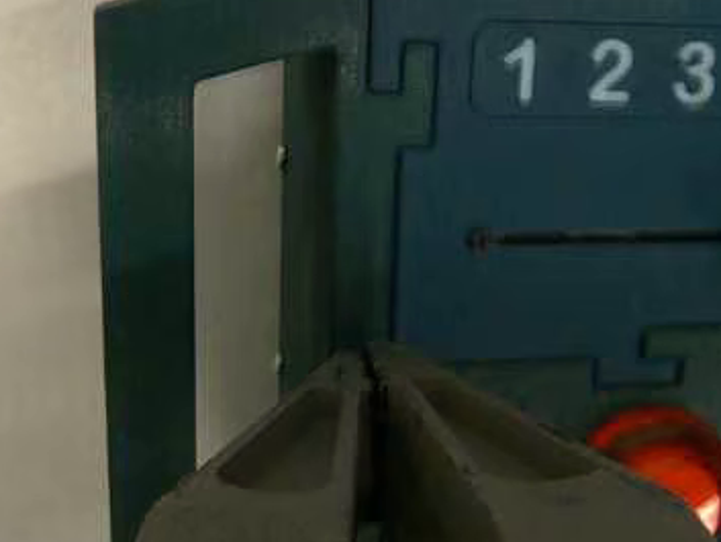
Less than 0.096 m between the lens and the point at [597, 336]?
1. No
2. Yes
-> 1.
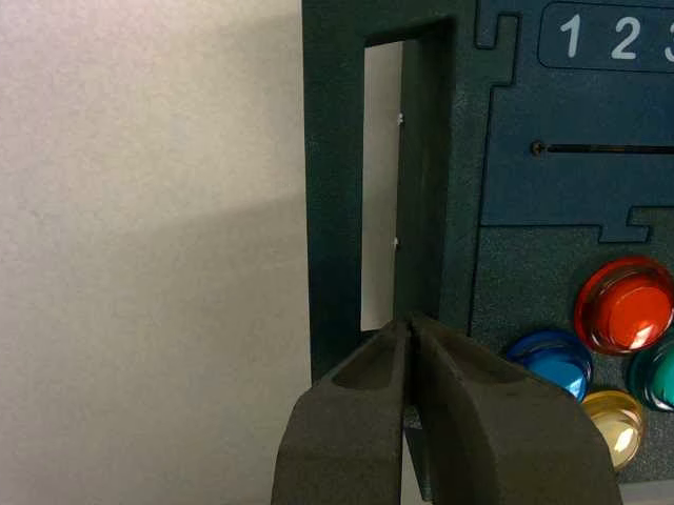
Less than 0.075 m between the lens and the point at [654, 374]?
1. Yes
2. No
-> 2.
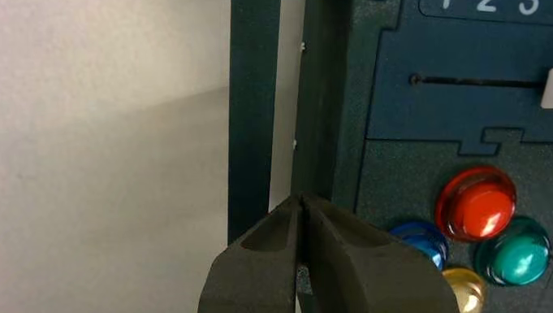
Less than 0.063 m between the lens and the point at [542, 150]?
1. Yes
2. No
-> 2.
